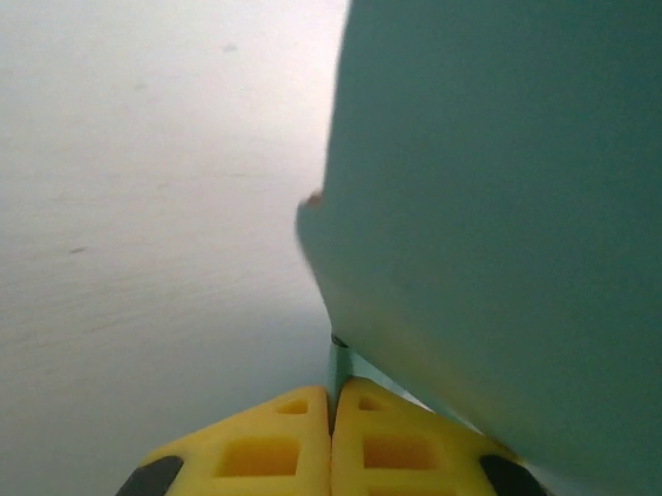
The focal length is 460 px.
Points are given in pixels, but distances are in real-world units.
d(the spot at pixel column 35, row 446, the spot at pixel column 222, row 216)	2.5 inches
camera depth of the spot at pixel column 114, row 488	3.9 inches
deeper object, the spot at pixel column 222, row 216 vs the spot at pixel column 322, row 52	the spot at pixel column 322, row 52
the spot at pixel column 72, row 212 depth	3.3 inches
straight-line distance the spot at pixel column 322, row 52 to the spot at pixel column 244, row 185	2.3 inches
